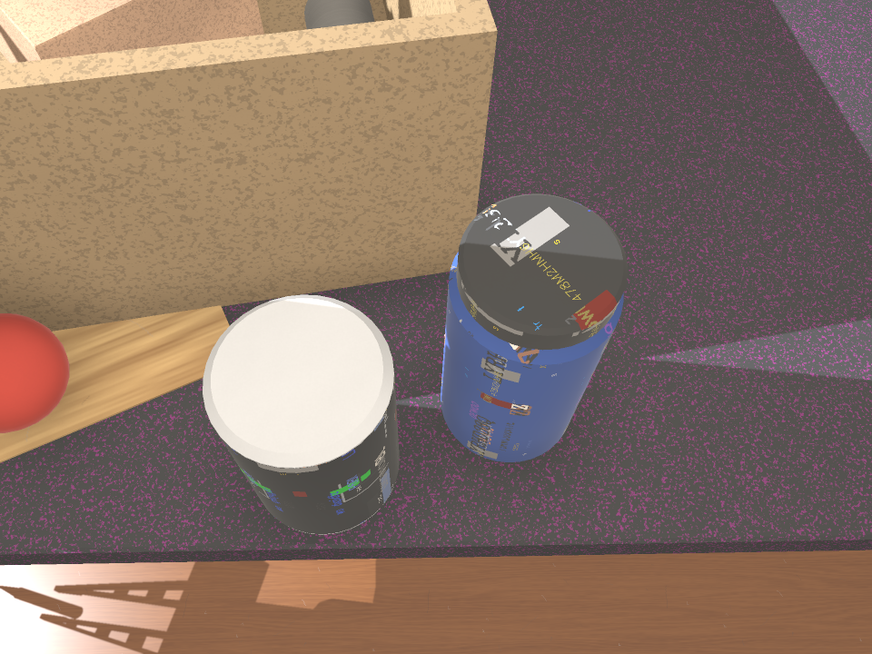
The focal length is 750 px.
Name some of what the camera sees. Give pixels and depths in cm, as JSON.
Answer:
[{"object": "jar", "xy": [527, 322], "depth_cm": 26.7}]

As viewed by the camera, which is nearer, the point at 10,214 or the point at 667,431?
the point at 10,214

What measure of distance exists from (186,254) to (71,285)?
0.062 meters

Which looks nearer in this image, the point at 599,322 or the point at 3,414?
the point at 599,322

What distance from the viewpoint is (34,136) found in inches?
11.66

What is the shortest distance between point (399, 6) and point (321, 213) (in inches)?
6.98

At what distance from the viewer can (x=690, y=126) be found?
0.503m

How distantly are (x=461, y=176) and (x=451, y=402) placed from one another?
0.111 m

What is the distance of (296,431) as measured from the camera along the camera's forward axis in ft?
0.906

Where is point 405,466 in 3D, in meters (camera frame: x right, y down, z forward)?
(-0.016, 0.072, 0.385)

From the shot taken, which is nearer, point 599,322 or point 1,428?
point 599,322

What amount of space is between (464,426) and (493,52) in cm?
17.1

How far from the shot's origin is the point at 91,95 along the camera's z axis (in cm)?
28.5

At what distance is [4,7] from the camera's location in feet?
1.292

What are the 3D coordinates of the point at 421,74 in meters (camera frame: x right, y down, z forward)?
(-0.006, -0.104, 0.307)

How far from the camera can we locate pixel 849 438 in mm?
398

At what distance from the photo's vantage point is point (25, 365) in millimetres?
354

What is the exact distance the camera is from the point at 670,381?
411 millimetres
